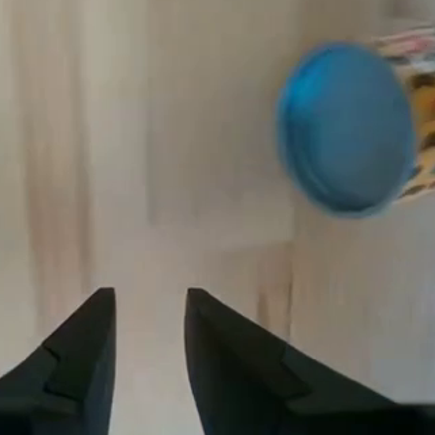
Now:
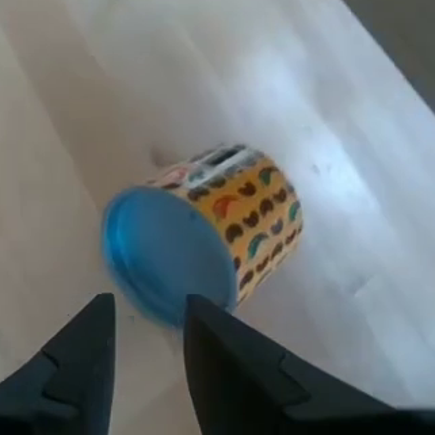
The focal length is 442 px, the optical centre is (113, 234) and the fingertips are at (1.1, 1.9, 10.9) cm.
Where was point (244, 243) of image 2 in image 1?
out of view
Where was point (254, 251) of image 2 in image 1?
out of view
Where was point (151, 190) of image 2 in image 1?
[369, 54]
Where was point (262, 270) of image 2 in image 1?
[434, 187]
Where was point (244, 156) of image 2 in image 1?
out of view
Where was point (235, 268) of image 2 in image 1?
[408, 177]
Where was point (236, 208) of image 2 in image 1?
out of view
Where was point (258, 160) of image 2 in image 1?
out of view
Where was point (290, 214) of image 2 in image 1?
out of view
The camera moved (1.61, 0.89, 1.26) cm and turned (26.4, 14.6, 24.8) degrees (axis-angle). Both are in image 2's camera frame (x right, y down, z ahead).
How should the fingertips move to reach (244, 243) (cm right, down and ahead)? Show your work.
Same point in image 1: out of view, so can't triangulate
Depth by eye ≈ 15.5 cm
Right of the camera = (x − centre x) × depth / focal length = (244 − 113) × 15.5 / 442 = 4.6 cm
Down from the camera = (y − centre y) × depth / focal length = (243 − 234) × 15.5 / 442 = 0.3 cm
From the fingertips = (right, down, depth) − fingertips = (4.6, 0.3, 15.5) − (1.1, 1.9, 10.9) = (3.5, -1.6, 4.6) cm
Between the fingers? no
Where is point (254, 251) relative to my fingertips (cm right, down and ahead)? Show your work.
Same point in image 1: out of view, so can't triangulate
Depth by eye ≈ 15.9 cm
Right of the camera = (x − centre x) × depth / focal length = (254 − 113) × 15.9 / 442 = 5.1 cm
Down from the camera = (y − centre y) × depth / focal length = (251 − 234) × 15.9 / 442 = 0.6 cm
From the fingertips = (right, down, depth) − fingertips = (5.1, 0.6, 15.9) − (1.1, 1.9, 10.9) = (4.0, -1.3, 5.0) cm
Between the fingers? no
